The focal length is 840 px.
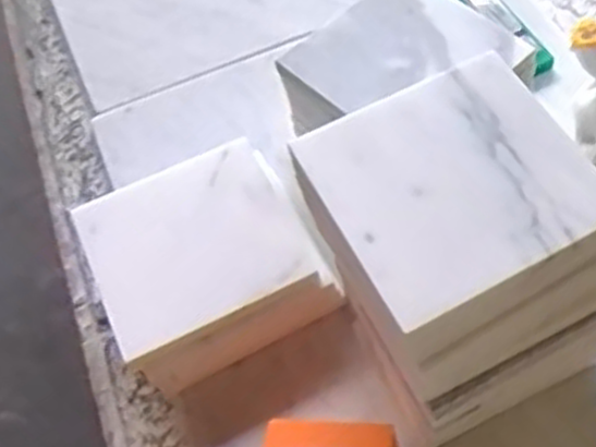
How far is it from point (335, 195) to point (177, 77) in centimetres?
28.3

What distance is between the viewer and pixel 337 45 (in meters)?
0.468

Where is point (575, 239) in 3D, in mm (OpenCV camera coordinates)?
(105, 6, 307)

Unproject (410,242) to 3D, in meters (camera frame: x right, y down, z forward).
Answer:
(0.043, 0.007, 0.320)

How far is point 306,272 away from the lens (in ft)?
1.448

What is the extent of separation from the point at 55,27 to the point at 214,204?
0.813ft

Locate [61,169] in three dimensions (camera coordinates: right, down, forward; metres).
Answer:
(-0.149, -0.036, 0.581)

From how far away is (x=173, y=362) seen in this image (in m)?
0.440

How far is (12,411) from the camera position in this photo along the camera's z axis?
4.742 ft

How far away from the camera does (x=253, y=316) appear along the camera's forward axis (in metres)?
0.446

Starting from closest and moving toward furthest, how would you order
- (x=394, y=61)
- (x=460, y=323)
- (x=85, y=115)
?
(x=460, y=323) < (x=394, y=61) < (x=85, y=115)

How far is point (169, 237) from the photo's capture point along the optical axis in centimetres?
47.1

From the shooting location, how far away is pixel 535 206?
0.318 meters

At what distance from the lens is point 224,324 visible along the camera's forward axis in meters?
0.441

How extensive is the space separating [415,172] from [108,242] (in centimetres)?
20.5

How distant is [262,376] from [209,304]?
0.049 metres

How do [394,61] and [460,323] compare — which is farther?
[394,61]

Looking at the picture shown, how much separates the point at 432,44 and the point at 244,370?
0.664ft

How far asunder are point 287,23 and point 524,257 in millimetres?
343

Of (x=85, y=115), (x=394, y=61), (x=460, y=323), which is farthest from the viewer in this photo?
(x=85, y=115)

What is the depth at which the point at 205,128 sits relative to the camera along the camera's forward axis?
0.571 metres
